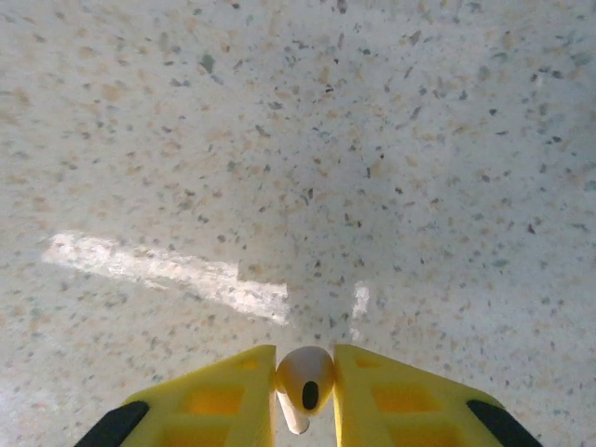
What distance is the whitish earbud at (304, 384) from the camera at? Approx. 3.2in.
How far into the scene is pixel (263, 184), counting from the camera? Approx. 4.0in.
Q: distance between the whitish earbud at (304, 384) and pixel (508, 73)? Approx. 3.5in.
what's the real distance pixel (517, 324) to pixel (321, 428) Approx. 3.1in.
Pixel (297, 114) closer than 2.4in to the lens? No.
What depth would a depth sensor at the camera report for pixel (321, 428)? Approx. 5.3in.
